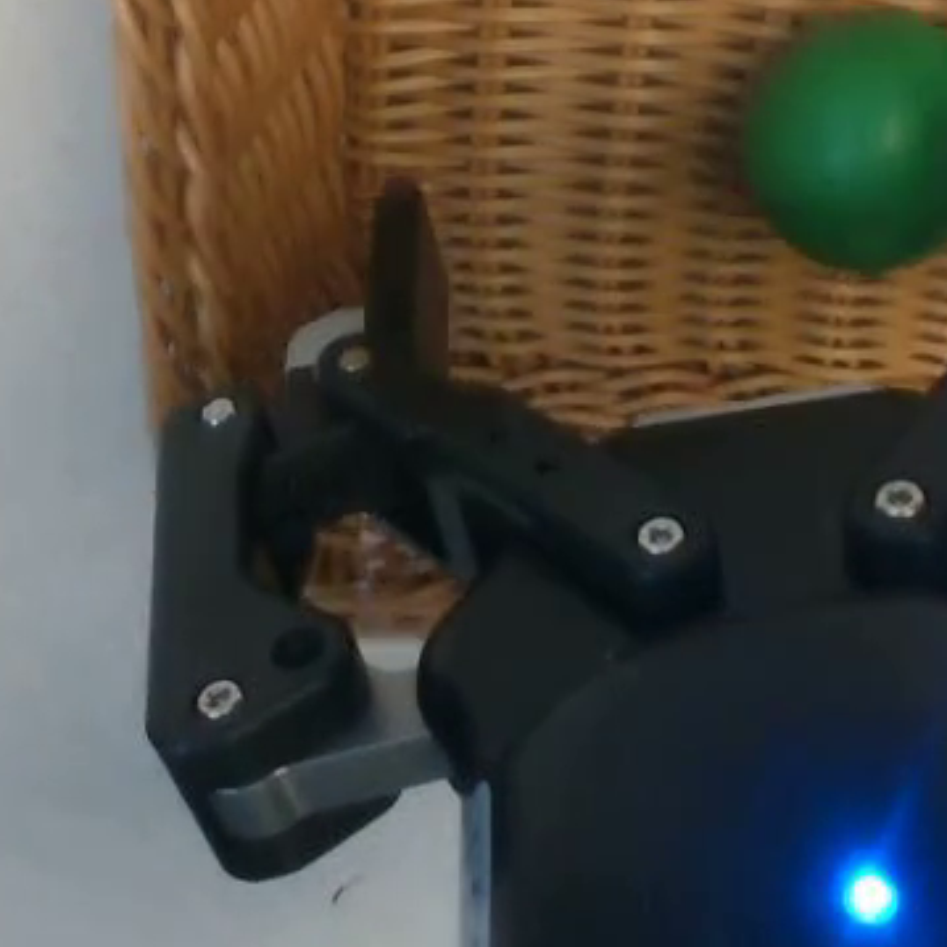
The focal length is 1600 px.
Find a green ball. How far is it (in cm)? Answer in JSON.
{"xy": [871, 114], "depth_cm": 26.2}
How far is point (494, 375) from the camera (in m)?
0.33
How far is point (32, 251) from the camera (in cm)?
32.8
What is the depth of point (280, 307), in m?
0.29
